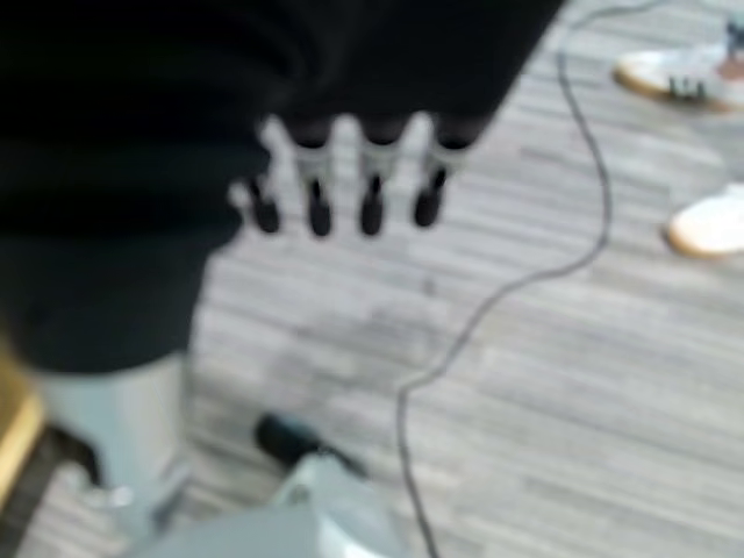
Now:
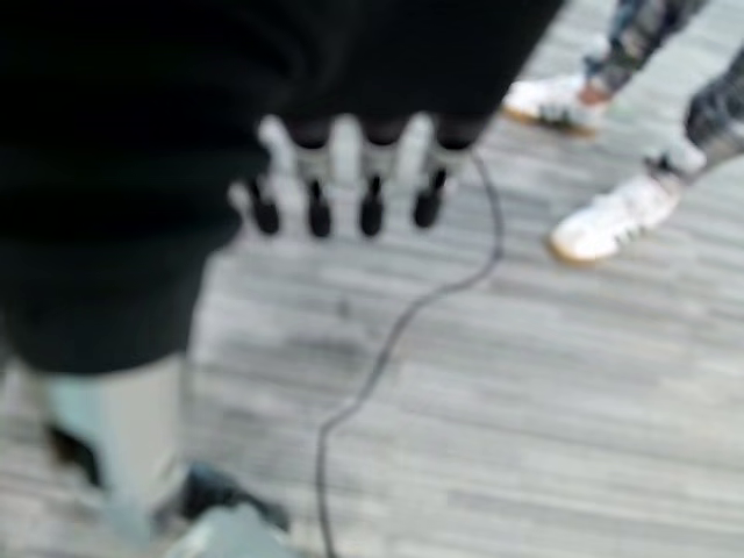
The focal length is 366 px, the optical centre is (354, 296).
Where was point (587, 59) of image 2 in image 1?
[730, 27]
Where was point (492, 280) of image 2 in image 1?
[593, 270]
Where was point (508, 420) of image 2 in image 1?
[596, 417]
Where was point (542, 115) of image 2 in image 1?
[672, 89]
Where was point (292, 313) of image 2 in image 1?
[378, 287]
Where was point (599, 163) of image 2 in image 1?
[736, 145]
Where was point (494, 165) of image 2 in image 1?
[609, 144]
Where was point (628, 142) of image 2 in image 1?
out of view
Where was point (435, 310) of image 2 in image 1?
[525, 296]
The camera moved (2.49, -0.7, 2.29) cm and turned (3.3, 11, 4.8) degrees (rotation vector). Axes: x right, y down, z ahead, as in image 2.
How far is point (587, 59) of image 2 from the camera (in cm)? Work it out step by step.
Same point in image 1: (730, 27)
Lens distortion: too large to triangulate
Estimated depth ~ 82.2 cm
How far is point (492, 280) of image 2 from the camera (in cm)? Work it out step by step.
Same point in image 1: (593, 270)
Lens distortion: small
Corrected for the turn = (593, 270) rotated by (-3.3, -11, -4.8) degrees = (501, 277)
Shift in x = 501 - 492 = 9 px, too small to triangulate
Estimated depth ~ 69.6 cm
